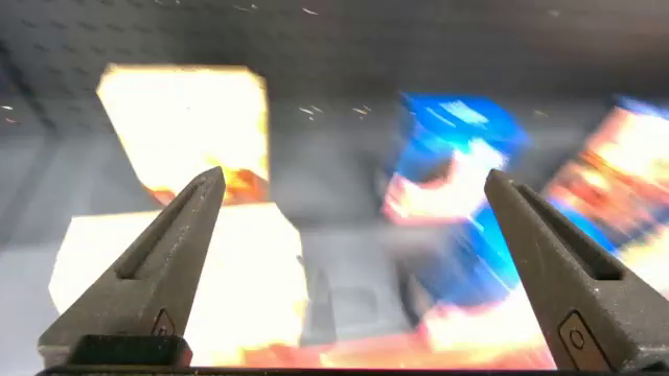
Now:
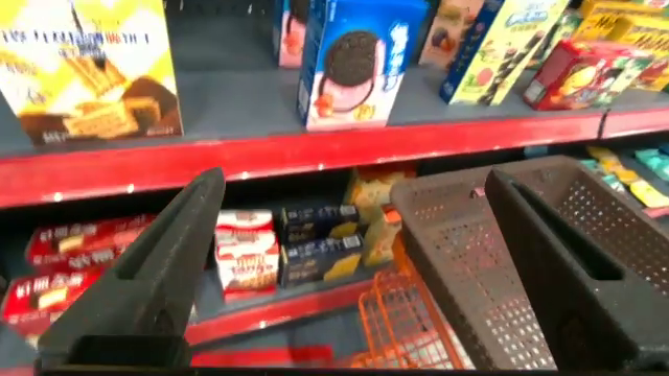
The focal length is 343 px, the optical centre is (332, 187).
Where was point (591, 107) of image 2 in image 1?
out of view
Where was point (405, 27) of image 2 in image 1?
hidden
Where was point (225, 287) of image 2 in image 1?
out of view
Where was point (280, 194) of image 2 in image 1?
hidden
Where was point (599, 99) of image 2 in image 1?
out of view
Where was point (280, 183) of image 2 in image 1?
hidden
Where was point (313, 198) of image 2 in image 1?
hidden
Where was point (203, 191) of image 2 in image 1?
on the gripper
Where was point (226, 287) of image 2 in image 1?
out of view
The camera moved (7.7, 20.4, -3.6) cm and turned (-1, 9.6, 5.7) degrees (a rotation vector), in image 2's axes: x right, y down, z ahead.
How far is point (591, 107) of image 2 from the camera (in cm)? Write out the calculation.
In image 1: out of view, so can't triangulate
Estimated depth ~ 52.7 cm
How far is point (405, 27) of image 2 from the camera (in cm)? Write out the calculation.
In image 1: hidden, so can't triangulate
Estimated depth ~ 32.0 cm
